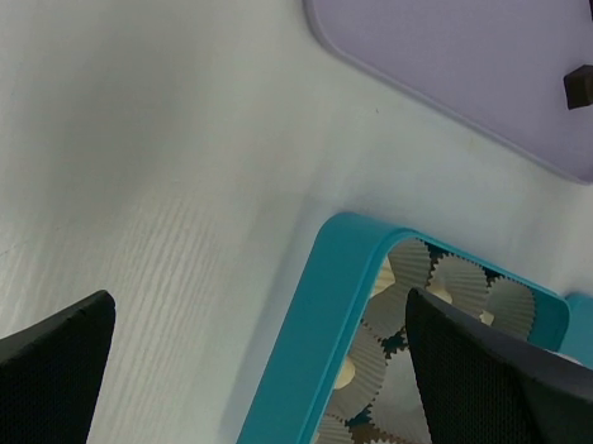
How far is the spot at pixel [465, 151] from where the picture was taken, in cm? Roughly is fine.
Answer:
35 centimeters.
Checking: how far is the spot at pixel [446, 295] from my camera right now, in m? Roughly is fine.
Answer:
0.34 meters.
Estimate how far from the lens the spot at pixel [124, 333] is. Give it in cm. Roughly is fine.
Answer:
25 centimeters.
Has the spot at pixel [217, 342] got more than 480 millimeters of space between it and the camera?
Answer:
Nope.
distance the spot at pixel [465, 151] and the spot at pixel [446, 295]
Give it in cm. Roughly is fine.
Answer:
10 centimeters.
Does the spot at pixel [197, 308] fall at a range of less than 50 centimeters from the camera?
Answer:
Yep.
